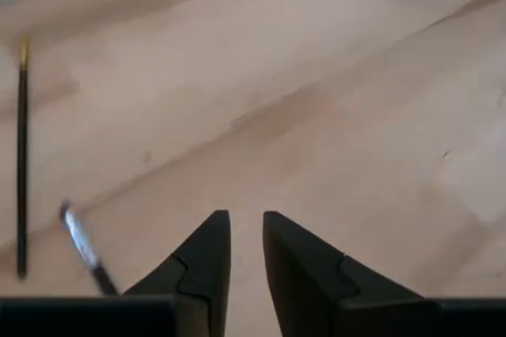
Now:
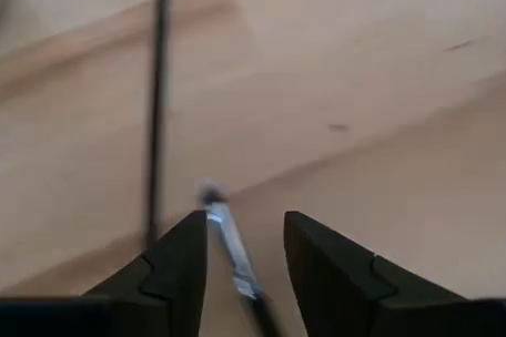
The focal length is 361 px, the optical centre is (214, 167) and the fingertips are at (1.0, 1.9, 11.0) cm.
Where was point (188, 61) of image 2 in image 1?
[46, 125]
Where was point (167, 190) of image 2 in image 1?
[31, 211]
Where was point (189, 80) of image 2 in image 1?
[47, 137]
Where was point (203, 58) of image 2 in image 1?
[57, 122]
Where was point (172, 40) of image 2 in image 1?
[34, 111]
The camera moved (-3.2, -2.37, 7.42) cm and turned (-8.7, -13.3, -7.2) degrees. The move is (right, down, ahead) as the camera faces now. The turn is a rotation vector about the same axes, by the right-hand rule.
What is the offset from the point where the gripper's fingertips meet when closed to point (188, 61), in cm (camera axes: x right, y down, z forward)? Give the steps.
Match in image 1: (46, 125)
Lens distortion: small
Corrected for the turn = (46, 125) rotated by (8.7, 13.3, 7.2) degrees = (145, 58)
Parallax in x = 145 - 188 = -43 px
Pixels from centre = 145 - 214 = -69 px
Depth = (focal length × move right - pixels from centre × move ahead) / parallax = (361 × (-3.2) - (-69) × 7.42) / (-43) = (-1155.2 - (-511.98)) / (-43) = -643.22 / (-43) = 15.0 cm
Right of the camera = (x - centre x) × depth / focal length = (188 - 214) × 15.0 / 361 = -1.1 cm
Down from the camera = (y - centre y) × depth / focal length = (61 - 167) × 15.0 / 361 = -4.4 cm
Offset = (right, down, depth) - fingertips = (-1.1, -4.4, 15.0) - (1.0, 1.9, 11.0) = (-2.1, -6.3, 4.0) cm
Between the fingers? no
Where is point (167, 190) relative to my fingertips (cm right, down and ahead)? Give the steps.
Match in image 1: (31, 211)
Lens distortion: small
Corrected for the turn = (31, 211) rotated by (8.7, 13.3, 7.2) degrees = (127, 138)
Parallax in y = 138 - 190 = -52 px
Pixels from centre = 138 - 167 = -29 px
Depth = (focal length × move down - pixels from centre × move ahead) / parallax = (361 × (-2.37) - (-29) × 7.42) / (-52) = (-855.57 - (-215.18)) / (-52) = -640.39 / (-52) = 12.3 cm
Right of the camera = (x - centre x) × depth / focal length = (167 - 214) × 12.3 / 361 = -1.6 cm
Down from the camera = (y - centre y) × depth / focal length = (190 - 167) × 12.3 / 361 = 0.8 cm
Offset = (right, down, depth) - fingertips = (-1.6, 0.8, 12.3) - (1.0, 1.9, 11.0) = (-2.6, -1.1, 1.3) cm
Between the fingers? no
